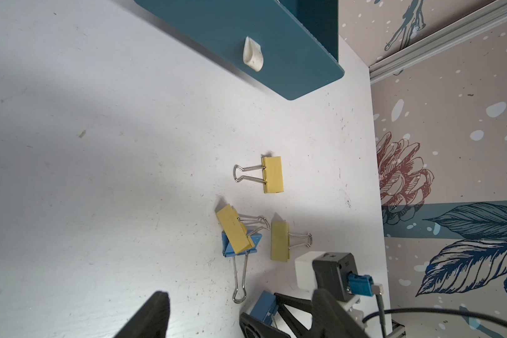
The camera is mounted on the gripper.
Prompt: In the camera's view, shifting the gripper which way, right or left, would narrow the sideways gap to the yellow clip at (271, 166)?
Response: right

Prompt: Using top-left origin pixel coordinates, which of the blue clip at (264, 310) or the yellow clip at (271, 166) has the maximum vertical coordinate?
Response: the blue clip

